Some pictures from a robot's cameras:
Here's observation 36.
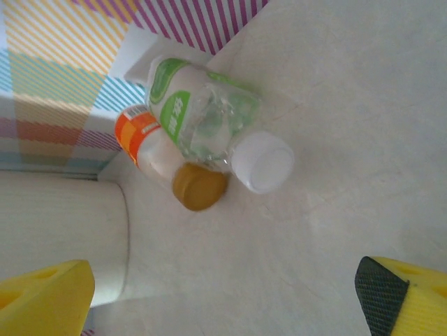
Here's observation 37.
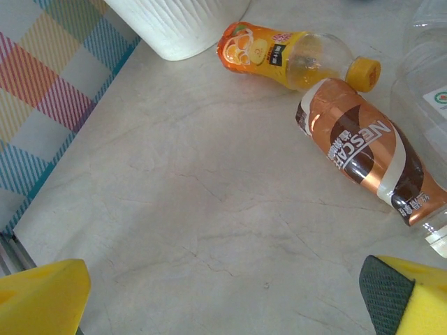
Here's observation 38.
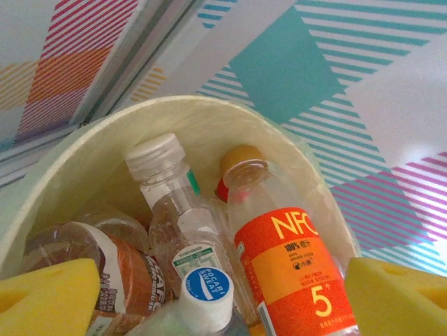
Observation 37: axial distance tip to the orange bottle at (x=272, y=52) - 26.4 cm
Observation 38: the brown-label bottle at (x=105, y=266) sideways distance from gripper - left 5.4 cm
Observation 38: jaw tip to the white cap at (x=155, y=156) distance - 11.2 cm
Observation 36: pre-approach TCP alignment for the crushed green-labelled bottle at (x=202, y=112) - left 1.4 cm, up 2.7 cm
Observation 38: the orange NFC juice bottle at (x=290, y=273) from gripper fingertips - 8.0 cm
